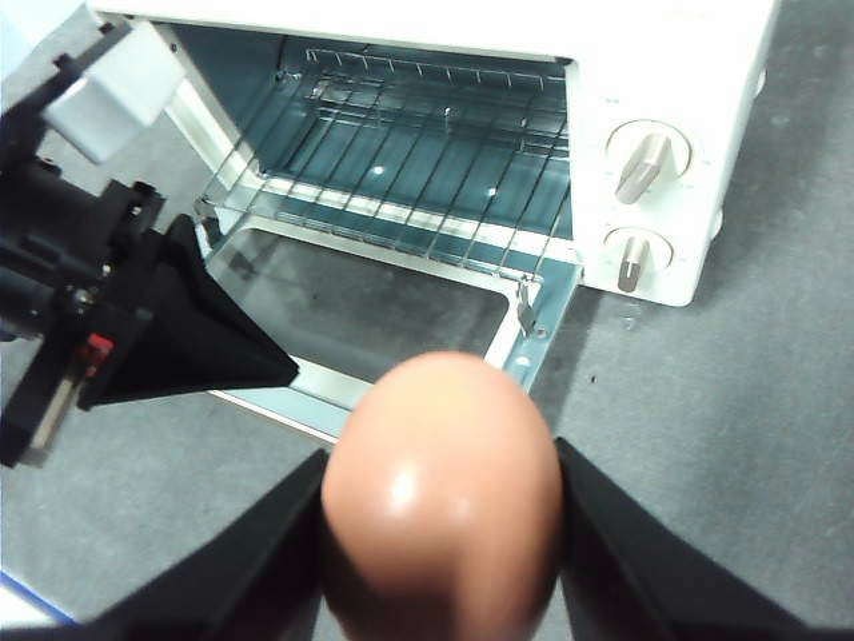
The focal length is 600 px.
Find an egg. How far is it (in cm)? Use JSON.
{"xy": [443, 488], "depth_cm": 8.8}
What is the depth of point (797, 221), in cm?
40.6
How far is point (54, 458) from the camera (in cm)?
43.9
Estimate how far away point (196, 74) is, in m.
0.403
